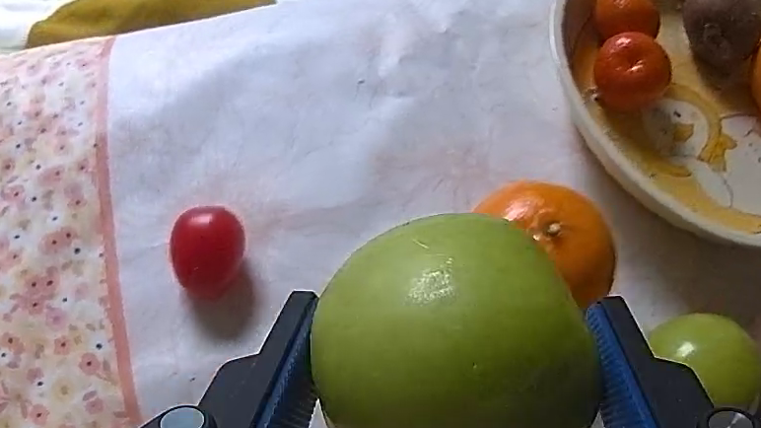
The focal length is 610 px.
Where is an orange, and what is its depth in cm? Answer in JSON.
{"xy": [557, 215], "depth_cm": 21.5}
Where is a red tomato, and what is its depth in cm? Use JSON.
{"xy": [206, 238], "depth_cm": 21.2}
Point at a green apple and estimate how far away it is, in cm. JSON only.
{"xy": [452, 358], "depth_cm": 8.5}
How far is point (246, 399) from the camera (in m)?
0.082
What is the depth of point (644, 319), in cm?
25.1
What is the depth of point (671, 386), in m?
0.086
